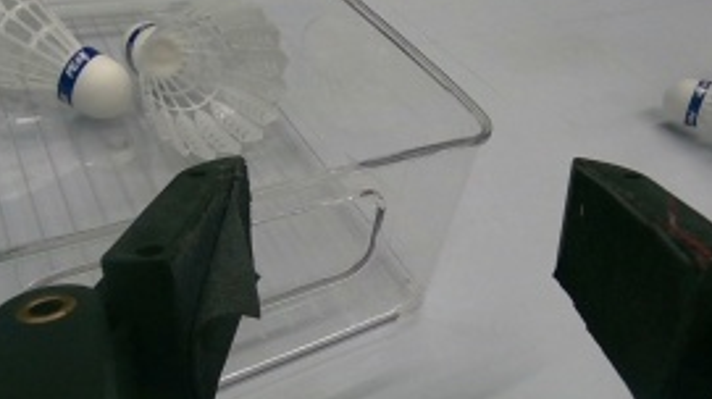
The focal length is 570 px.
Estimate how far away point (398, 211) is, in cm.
15.6
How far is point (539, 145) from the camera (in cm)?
30.2
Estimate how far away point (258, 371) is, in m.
0.176
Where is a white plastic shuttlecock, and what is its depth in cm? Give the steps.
Location: (206, 59)
Edge pixels: (142, 103), (283, 54)
Apparent span = √((283 - 142)² + (103 - 54)²) = 149 px
Real span ≈ 6.5 cm
Depth = focal length · real span / apparent span = 570 · 6.5 / 149 = 24.9 cm
